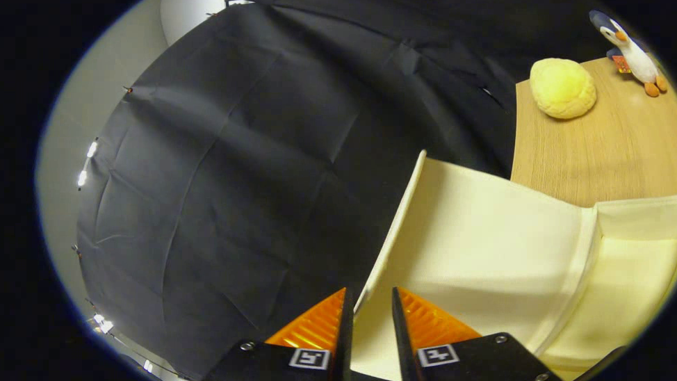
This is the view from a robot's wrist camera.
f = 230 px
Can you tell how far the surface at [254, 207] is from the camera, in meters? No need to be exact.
Approximately 0.62m.
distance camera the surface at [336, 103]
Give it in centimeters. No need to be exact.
Approximately 70cm.
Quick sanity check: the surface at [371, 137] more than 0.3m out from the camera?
Yes.
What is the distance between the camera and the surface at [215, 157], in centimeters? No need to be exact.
Approximately 62cm.
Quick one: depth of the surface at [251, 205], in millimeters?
Approximately 621mm.
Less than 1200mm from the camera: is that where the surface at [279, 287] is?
Yes.
